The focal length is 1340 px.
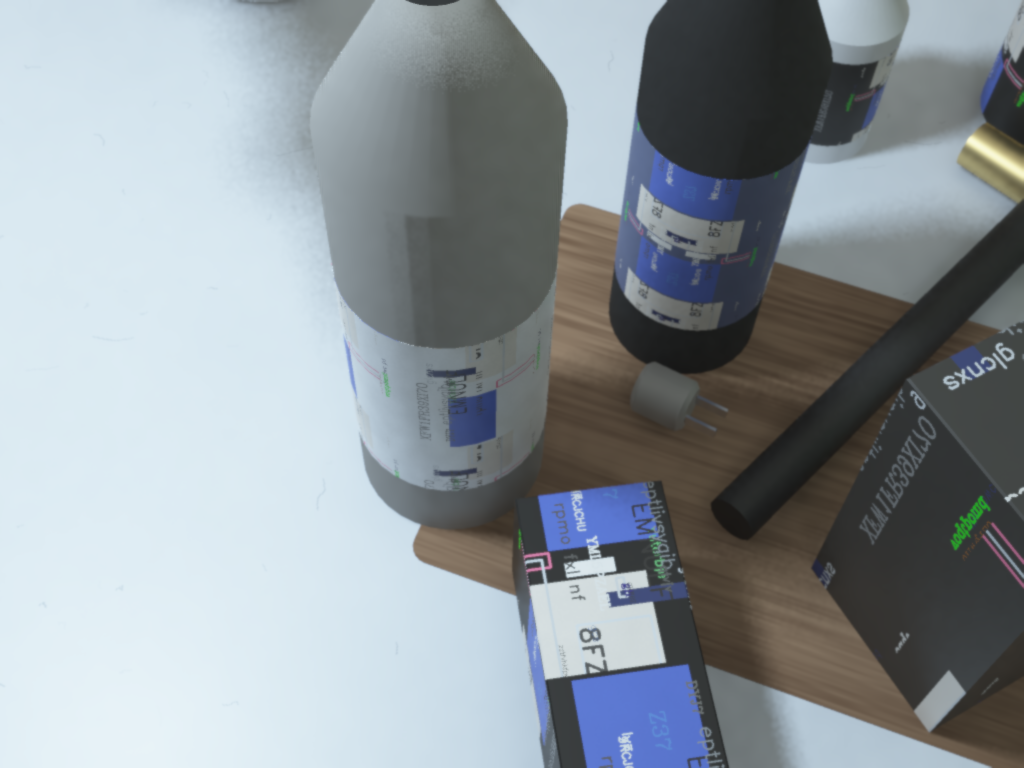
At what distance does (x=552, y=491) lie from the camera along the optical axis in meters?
0.64

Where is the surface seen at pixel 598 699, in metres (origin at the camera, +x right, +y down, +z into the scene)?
(0.033, 0.121, 0.513)

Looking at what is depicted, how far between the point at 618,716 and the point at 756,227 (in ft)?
0.72

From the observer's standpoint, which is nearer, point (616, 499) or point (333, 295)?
point (616, 499)

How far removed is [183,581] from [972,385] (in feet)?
1.17

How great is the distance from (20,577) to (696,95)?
0.37 meters

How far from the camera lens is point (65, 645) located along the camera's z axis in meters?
0.60

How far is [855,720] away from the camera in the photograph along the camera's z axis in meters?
0.59

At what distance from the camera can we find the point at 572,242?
722 millimetres

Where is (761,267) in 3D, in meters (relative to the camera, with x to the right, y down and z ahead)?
(0.115, -0.054, 0.618)

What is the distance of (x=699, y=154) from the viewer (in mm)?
543

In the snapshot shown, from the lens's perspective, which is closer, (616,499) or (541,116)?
(541,116)

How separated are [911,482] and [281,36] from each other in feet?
1.57

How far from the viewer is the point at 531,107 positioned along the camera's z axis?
0.43 metres

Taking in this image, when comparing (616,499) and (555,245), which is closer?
(555,245)

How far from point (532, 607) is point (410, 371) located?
0.11m

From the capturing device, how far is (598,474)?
647 millimetres

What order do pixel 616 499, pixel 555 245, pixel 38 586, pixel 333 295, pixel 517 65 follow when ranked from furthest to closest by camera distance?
pixel 333 295
pixel 38 586
pixel 616 499
pixel 555 245
pixel 517 65

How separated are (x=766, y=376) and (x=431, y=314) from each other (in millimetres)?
255

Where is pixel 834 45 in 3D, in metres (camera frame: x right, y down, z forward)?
(0.164, -0.173, 0.682)

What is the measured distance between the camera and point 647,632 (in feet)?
1.73

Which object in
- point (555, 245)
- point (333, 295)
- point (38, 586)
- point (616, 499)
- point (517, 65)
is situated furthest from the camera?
point (333, 295)

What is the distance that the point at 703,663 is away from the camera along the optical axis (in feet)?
1.71
